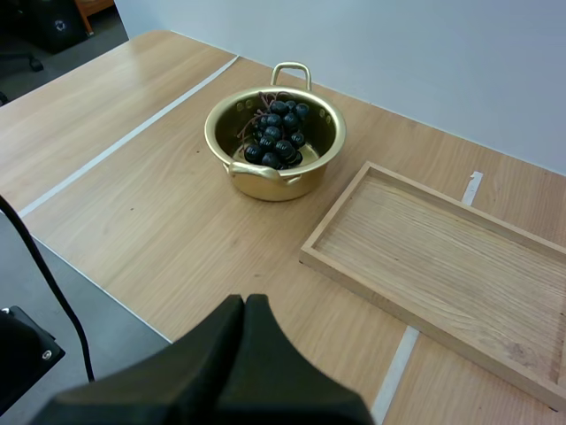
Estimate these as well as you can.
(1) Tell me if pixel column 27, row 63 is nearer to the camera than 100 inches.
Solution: Yep.
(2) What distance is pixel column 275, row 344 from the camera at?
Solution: 3 inches.
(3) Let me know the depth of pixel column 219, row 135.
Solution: 17 inches.
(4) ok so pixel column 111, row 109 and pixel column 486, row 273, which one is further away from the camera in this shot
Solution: Pixel column 111, row 109.
